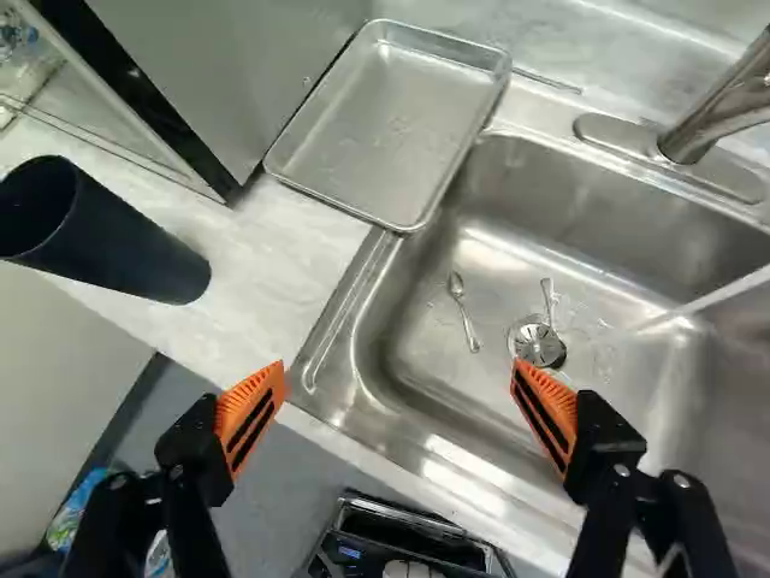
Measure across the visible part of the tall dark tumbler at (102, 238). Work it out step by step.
Real size: about 7.7 cm
Opposite edges: (90, 283), (114, 195)
Apparent size = sqrt((114 - 90)^2 + (283 - 195)^2) = 91 px
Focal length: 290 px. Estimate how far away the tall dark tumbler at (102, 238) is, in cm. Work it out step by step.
Depth = focal length * real size / apparent size = 290 * 7.7 / 91 = 24.5 cm
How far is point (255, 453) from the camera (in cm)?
108.7
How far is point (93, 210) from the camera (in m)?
0.210
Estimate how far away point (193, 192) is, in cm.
37.9
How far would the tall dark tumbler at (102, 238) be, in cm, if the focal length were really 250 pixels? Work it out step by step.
Depth = focal length * real size / apparent size = 250 * 7.7 / 91 = 21.2 cm
